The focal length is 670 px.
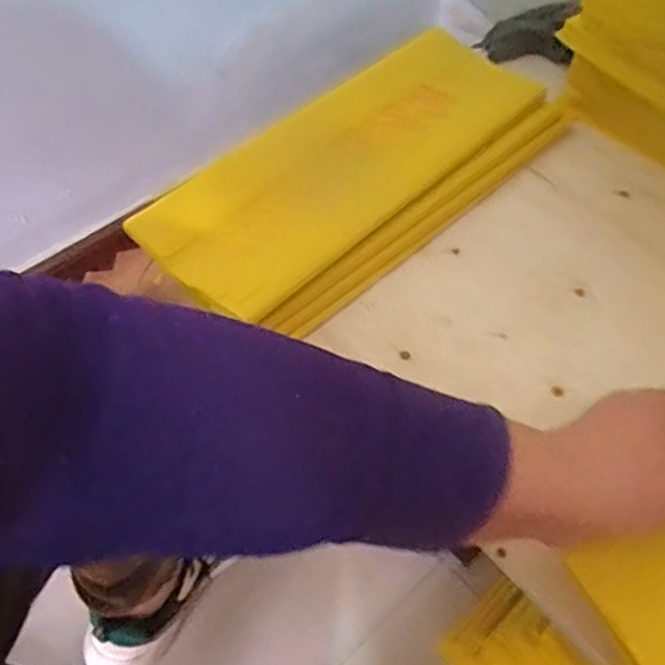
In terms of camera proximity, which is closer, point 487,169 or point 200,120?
point 487,169

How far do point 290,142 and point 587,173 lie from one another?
260mm

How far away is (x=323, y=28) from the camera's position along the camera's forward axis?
996mm

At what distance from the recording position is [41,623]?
66.8 cm

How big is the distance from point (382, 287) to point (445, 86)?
0.696 ft

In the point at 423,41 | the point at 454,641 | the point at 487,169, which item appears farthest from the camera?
the point at 454,641

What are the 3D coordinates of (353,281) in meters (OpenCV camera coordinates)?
(0.015, -0.037, 0.490)

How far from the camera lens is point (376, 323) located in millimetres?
481

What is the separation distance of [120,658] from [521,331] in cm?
52.6

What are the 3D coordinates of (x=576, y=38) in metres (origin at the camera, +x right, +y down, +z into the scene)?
(0.214, -0.259, 0.590)

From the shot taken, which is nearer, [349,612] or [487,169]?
[487,169]

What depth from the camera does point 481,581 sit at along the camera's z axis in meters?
0.794

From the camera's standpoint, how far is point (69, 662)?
678mm

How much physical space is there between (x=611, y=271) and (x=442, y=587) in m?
0.444

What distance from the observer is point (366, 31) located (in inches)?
41.44

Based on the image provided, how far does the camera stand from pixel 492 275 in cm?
51.4

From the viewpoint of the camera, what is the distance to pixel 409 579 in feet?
2.560

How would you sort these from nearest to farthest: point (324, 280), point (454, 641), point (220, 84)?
point (324, 280) → point (454, 641) → point (220, 84)

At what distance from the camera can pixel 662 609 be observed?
31.9 centimetres

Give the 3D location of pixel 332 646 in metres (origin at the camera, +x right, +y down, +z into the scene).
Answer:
(-0.001, 0.342, 0.732)

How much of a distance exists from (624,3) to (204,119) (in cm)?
63.8

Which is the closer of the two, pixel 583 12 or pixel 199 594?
pixel 583 12

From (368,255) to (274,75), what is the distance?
0.624m
